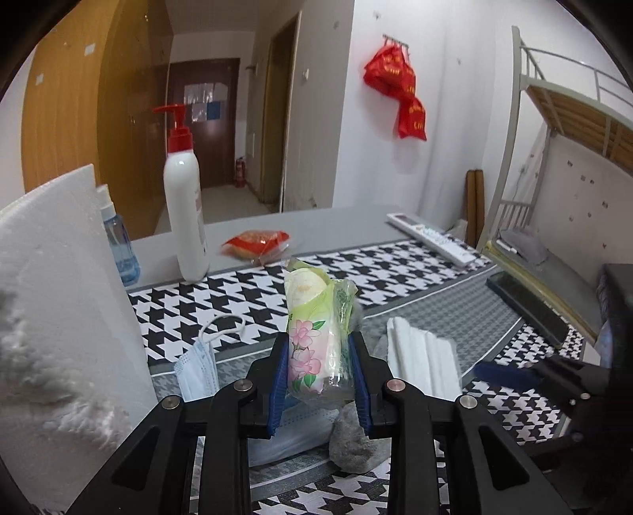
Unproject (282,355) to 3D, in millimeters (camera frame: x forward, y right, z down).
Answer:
(100, -15, 34)

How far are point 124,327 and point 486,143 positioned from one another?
263.0 cm

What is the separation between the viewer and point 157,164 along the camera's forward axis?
216.3 centimetres

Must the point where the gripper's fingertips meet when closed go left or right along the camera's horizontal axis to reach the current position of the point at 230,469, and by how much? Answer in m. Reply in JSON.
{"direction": "left", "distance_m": 0.021}

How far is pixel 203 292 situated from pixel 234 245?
0.084 metres

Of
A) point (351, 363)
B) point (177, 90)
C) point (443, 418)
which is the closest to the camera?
point (443, 418)

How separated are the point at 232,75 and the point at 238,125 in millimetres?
827

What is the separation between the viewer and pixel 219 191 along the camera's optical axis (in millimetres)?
3086

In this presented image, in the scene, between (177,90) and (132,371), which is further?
(177,90)

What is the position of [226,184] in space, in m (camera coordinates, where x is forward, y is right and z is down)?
(3.380, -1.414, -1.395)

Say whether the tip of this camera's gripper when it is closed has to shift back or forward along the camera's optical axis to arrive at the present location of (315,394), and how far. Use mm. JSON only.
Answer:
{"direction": "back", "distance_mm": 38}

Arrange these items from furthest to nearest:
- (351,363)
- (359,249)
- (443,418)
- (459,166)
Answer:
(459,166) → (359,249) → (351,363) → (443,418)

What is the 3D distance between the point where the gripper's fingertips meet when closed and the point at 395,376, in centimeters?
7.8

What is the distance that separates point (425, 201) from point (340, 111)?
974mm

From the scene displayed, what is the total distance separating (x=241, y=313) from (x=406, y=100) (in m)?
1.459

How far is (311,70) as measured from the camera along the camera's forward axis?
1.210 m

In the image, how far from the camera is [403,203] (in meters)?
1.593

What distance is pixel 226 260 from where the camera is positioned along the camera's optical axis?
0.998ft

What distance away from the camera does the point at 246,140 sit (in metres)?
3.026

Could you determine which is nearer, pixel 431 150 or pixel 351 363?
pixel 351 363

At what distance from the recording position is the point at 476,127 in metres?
1.485

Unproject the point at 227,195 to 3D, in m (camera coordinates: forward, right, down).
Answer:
(2.957, -1.210, -1.062)

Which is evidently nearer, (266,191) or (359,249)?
(359,249)

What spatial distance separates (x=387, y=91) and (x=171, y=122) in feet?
9.995

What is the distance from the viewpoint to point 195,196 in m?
0.219

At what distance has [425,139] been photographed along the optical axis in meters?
1.266

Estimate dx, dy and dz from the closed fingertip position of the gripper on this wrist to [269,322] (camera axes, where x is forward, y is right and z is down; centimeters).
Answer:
(9.3, -4.6, 0.9)
